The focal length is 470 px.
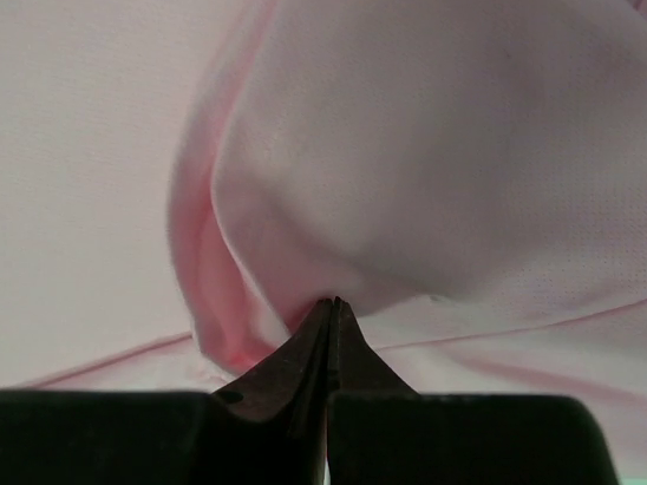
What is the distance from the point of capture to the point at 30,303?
0.544 feet

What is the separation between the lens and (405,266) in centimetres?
13.3

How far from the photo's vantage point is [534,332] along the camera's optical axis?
0.140 m

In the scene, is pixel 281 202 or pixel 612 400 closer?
pixel 281 202

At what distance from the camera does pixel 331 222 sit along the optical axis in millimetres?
127

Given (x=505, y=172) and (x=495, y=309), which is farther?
(x=495, y=309)

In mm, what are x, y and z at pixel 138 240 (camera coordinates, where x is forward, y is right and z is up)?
(145, -56, 1)

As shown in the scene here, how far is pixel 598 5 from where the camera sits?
0.312 feet

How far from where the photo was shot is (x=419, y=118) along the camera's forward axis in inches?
4.37

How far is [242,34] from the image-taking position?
0.350 ft

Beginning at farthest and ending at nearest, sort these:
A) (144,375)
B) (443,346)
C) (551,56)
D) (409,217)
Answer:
1. (144,375)
2. (443,346)
3. (409,217)
4. (551,56)

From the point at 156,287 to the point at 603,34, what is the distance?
143mm

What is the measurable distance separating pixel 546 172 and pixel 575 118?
0.014 meters

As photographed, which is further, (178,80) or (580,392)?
(580,392)

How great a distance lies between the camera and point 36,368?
0.188 m

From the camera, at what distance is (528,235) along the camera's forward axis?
124 mm

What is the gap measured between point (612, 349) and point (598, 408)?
0.103 feet

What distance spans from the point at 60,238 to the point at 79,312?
3.2cm

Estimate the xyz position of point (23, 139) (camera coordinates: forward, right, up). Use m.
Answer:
(0.128, -0.080, 0.027)

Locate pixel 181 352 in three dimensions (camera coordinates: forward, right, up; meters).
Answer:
(0.172, -0.052, -0.040)

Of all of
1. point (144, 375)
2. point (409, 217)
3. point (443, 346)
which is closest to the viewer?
point (409, 217)

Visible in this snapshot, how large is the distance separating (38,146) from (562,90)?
135mm
